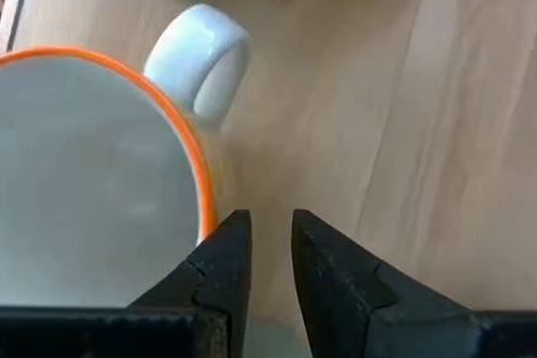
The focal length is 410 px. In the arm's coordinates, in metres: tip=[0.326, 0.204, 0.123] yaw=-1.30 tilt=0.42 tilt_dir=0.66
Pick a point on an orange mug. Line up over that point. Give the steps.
Orange mug: pixel (41, 174)
Where the gripper would land: (293, 199)
Offset right in the picture ≈ -0.067 m
Offset up in the picture ≈ 0.016 m
Picture right, in the arm's axes = (cos(yaw), sin(yaw)) = (cos(-1.30), sin(-1.30)) = (0.267, -0.964)
Picture up, in the arm's axes = (-sin(yaw), cos(yaw)) = (0.964, 0.267)
Move = offset right × picture right + offset up × picture up = -0.067 × (0.267, -0.964) + 0.016 × (0.964, 0.267) = (-0.002, 0.069) m
New position = tip + move = (0.326, 0.204) + (-0.002, 0.069) = (0.324, 0.273) m
Distance to move = √((-0.002)² + 0.069²) = 0.069 m
Lined up already (within 0.02 m)? 0.069 ≥ 0.02, so no
